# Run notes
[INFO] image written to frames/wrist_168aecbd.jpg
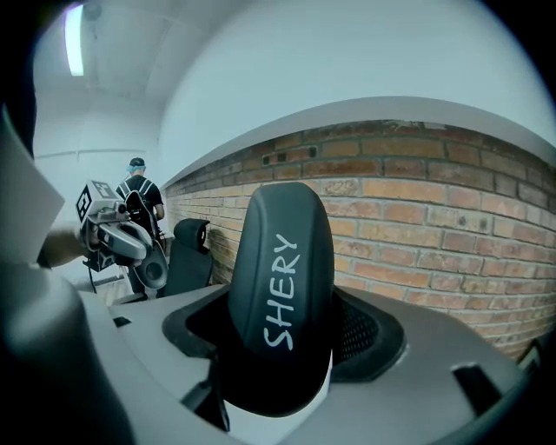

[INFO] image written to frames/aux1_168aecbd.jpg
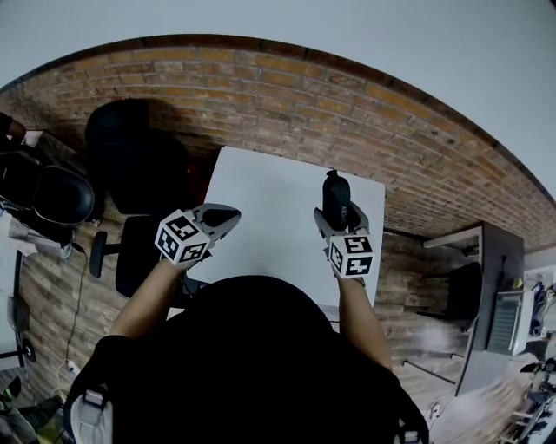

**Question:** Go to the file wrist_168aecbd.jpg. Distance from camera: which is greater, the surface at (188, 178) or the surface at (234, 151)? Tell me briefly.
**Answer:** That would be the surface at (188, 178).

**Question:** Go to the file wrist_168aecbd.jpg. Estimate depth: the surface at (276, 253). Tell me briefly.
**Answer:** It's 0.076 m away.

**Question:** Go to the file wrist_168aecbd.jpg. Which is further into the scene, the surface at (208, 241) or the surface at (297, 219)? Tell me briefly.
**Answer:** The surface at (208, 241), by depth.

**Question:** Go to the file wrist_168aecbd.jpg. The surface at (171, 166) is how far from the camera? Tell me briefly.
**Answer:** That's 0.924 m.

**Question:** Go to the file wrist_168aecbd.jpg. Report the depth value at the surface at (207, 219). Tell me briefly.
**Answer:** It's roughly 0.867 m from the lens.

